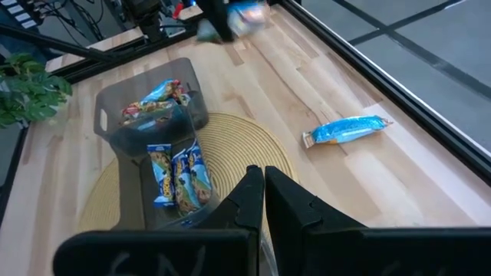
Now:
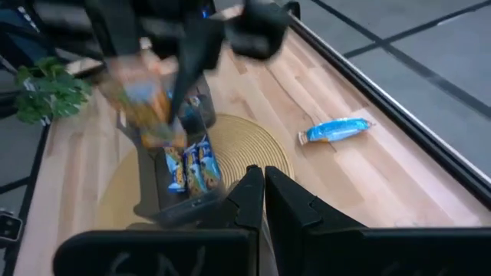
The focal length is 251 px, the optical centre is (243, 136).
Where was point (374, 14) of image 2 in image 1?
[378, 0]
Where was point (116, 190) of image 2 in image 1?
[97, 203]
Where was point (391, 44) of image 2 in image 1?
[396, 30]
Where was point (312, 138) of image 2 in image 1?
[319, 140]
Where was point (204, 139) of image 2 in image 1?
[195, 144]
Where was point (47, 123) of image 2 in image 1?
[24, 126]
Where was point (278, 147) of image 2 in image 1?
[279, 150]
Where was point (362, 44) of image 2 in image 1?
[365, 31]
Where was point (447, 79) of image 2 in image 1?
[456, 66]
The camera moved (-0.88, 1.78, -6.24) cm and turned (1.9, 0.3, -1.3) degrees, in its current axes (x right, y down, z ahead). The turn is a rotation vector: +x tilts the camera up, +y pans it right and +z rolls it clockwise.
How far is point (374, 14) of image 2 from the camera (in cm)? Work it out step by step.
Same point in image 1: (378, 0)
Lens distortion: small
Corrected for the turn = (378, 0) rotated by (-1.9, -0.3, 1.3) degrees = (377, 14)
Disparity in x = 377 - 374 = 3 px, too small to triangulate
Depth ~ 225.8 cm
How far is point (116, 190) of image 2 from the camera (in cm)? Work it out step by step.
Same point in image 1: (97, 203)
Lens distortion: small
Corrected for the turn = (97, 203) rotated by (-1.9, -0.3, 1.3) degrees = (92, 209)
Disparity in x = 92 - 116 = -24 px
Pixels from centre = 92 - 243 = -151 px
Depth = (focal length * move right - pixels from centre * move ahead) / disparity = (251 * (-0.88) - (-151) * (-6.24)) / (-24) = (-220.88 - 942.24) / (-24) = -1163.12 / (-24) = 48.5 cm
